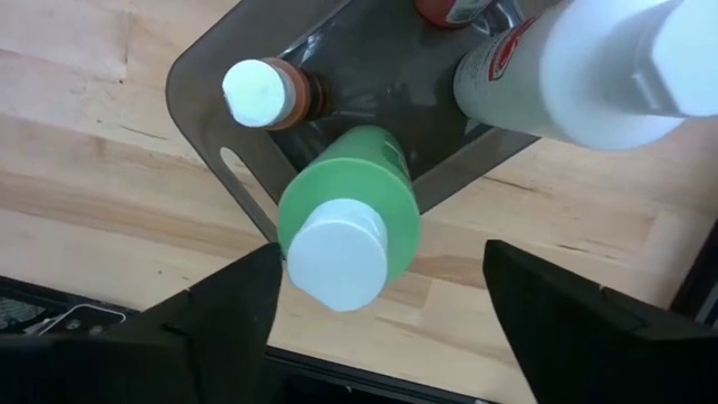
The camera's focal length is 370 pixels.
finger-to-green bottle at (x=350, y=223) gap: 19 mm
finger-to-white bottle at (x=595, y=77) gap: 77 mm
